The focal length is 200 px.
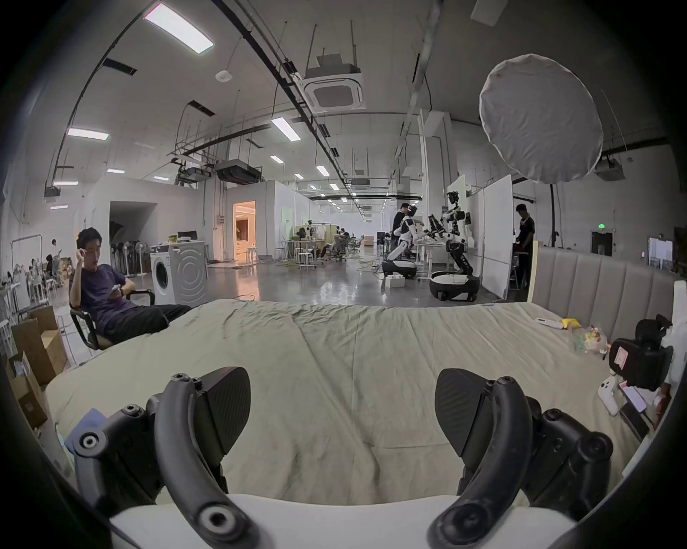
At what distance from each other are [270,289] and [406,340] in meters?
3.26

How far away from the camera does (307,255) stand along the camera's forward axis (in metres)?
5.36

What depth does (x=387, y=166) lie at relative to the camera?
23.545 feet

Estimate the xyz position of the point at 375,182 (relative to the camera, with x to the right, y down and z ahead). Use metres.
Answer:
(1.270, -3.661, 7.481)

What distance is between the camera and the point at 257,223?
6882mm

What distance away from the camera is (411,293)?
3094mm

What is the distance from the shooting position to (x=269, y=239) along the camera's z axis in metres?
6.92

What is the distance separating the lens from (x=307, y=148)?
20.720ft

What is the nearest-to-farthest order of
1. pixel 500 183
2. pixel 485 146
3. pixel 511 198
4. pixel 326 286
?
pixel 511 198
pixel 500 183
pixel 326 286
pixel 485 146

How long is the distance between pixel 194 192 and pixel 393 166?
25.080 feet

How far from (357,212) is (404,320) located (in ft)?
22.77

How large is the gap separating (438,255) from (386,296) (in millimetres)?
2515

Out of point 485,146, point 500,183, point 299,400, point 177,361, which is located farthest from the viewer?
point 485,146

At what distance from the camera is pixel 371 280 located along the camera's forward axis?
404.8 cm

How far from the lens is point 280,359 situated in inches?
21.66

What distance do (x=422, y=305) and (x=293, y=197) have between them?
6873 mm

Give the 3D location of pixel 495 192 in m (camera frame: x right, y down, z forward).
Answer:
(2.350, -1.280, 2.423)

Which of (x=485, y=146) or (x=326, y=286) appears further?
(x=485, y=146)

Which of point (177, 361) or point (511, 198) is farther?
point (511, 198)

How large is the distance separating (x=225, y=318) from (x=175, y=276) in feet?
5.74

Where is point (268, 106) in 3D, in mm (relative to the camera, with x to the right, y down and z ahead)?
(-1861, -4199, 3700)

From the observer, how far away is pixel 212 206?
6108 millimetres
